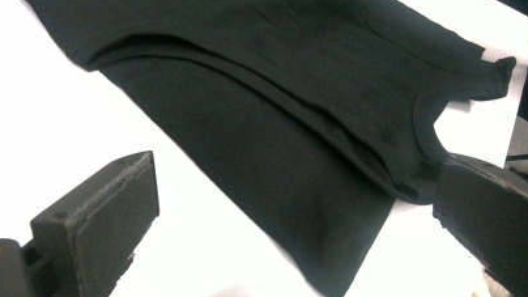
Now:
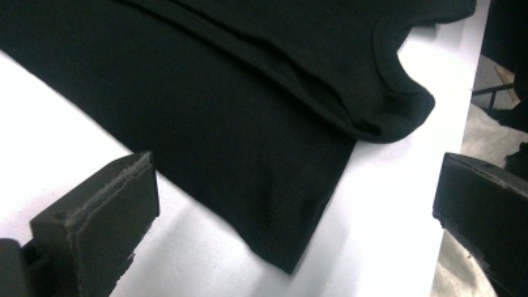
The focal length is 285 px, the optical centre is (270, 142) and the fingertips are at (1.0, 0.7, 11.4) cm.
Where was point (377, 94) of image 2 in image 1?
[414, 161]
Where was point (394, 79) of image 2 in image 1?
[430, 148]
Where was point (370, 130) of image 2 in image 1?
[409, 192]
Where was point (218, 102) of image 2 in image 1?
[285, 156]
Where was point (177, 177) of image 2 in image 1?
[252, 213]
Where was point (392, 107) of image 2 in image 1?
[428, 174]
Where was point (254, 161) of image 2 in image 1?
[312, 207]
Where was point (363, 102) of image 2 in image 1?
[403, 168]
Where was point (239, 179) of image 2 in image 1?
[300, 221]
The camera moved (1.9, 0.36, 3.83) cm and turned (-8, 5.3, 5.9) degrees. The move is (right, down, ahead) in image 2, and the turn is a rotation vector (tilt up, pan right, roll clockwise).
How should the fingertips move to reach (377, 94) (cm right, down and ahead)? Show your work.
Same point in image 1: (414, 161)
Lens distortion: small
Corrected for the turn = (414, 161) rotated by (8, -5.3, -5.9) degrees = (382, 108)
Parallax in y = 108 - 94 = 14 px
Pixels from centre = 108 - 142 = -34 px
Depth = (focal length * move down - pixels from centre * move ahead) / parallax = (285 * 0.36 - (-34) * 3.83) / 14 = (102.6 - (-130.22)) / 14 = 232.82 / 14 = 16.6 cm
Right of the camera = (x - centre x) * depth / focal length = (377 - 270) * 16.6 / 285 = 6.2 cm
Down from the camera = (y - centre y) * depth / focal length = (94 - 142) * 16.6 / 285 = -2.8 cm
Offset = (right, down, depth) - fingertips = (6.2, -2.8, 16.6) - (1.0, 0.7, 11.4) = (5.2, -3.5, 5.2) cm
Between the fingers? no
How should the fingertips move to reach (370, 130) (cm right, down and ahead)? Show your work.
Same point in image 1: (409, 192)
Lens distortion: small
Corrected for the turn = (409, 192) rotated by (8, -5.3, -5.9) degrees = (379, 138)
Parallax in x = 379 - 370 = 9 px, too small to triangulate
Estimated depth: about 13.7 cm
Right of the camera = (x - centre x) * depth / focal length = (370 - 270) * 13.7 / 285 = 4.8 cm
Down from the camera = (y - centre y) * depth / focal length = (130 - 142) * 13.7 / 285 = -0.6 cm
Offset = (right, down, depth) - fingertips = (4.8, -0.6, 13.7) - (1.0, 0.7, 11.4) = (3.8, -1.3, 2.3) cm
Between the fingers? no
